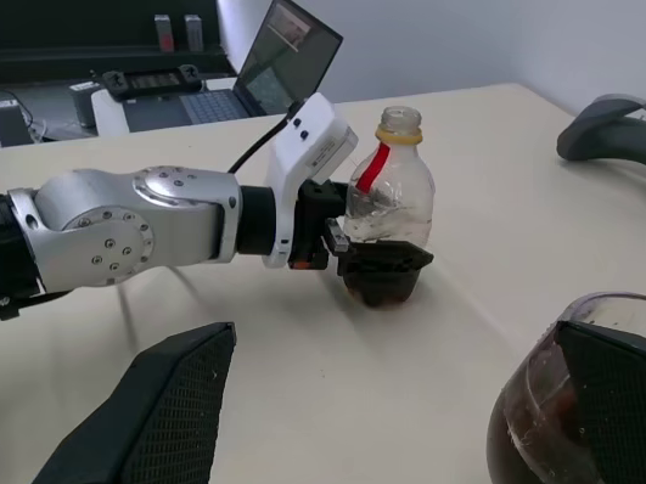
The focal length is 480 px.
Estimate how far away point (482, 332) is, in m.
0.38
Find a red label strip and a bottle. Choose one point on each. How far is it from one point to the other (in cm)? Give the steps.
Red label strip: at (371, 173), depth ≈ 33.0 cm
Bottle: at (391, 195), depth ≈ 33.4 cm
Gap across the image ≈ 2.0 cm
Depth gap = 33.4 − 33.0 = 0.4 cm
Distance = √(gap across the image² + depth gap²) = √(2.0² + 0.4²) = 2.0 cm
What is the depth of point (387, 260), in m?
0.36
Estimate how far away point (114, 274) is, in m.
0.29
